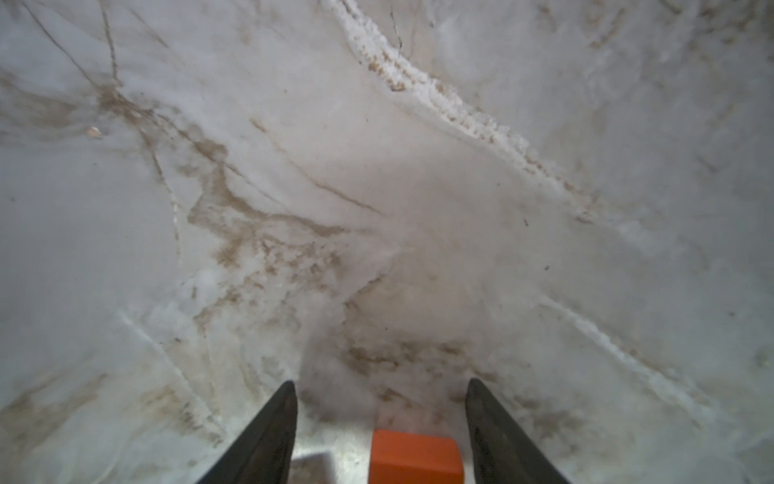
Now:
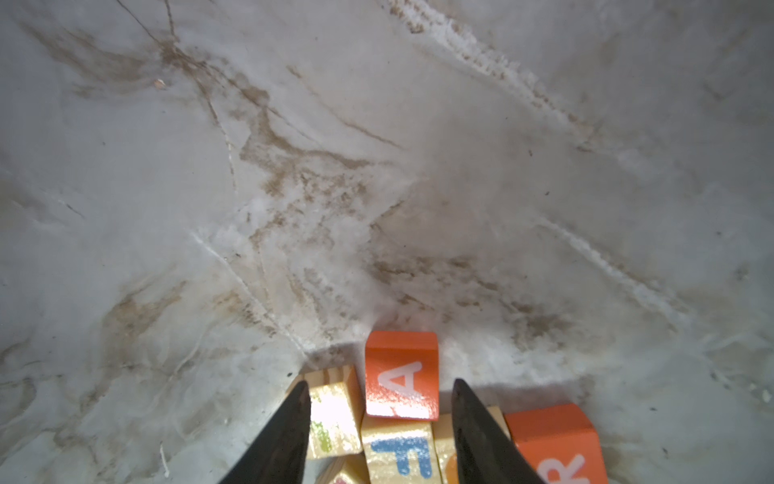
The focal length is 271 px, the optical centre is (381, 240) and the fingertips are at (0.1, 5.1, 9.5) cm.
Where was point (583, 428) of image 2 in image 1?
out of view
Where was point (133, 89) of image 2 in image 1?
[59, 136]
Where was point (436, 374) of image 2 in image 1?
out of view
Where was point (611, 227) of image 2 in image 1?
[618, 307]
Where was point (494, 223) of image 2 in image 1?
[489, 302]
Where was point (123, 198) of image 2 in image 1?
[32, 268]
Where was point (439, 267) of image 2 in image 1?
[427, 354]
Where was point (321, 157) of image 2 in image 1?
[287, 222]
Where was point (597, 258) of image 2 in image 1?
[606, 342]
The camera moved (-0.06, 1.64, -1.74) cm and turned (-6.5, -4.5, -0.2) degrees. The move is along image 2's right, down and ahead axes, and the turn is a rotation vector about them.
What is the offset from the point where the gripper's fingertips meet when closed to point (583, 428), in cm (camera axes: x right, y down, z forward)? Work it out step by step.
Same point in image 1: out of view, so can't triangulate
Estimated depth ≈ 10.2 cm
Right of the camera ≈ 7.7 cm
Down from the camera ≈ 6.6 cm
Offset = (right, down, depth) − fingertips = (7.7, 6.6, 10.2) − (0.1, 5.1, 9.5) = (7.6, 1.5, 0.7) cm
Between the fingers? no
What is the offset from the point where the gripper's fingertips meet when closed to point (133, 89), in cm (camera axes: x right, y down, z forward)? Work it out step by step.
Same point in image 1: (59, 136)
Lens distortion: small
Corrected for the turn = (59, 136) rotated by (6.5, 4.5, 0.2) degrees = (93, 109)
Shift in x = 93 − 133 = -40 px
Pixels from centre = 93 − 381 = -288 px
Depth = (focal length × move right − pixels from centre × move ahead) ÷ shift = (271 × (-0.06) − (-288) × (-1.74)) ÷ (-40) = (-16.26 − 501.12) ÷ (-40) = -517.38 ÷ (-40) = 12.9 cm
Right of the camera ≈ -11.8 cm
Down from the camera ≈ -6.7 cm
Offset = (right, down, depth) − fingertips = (-11.8, -6.7, 12.9) − (0.1, 5.1, 9.5) = (-11.9, -11.8, 3.4) cm
Between the fingers? no
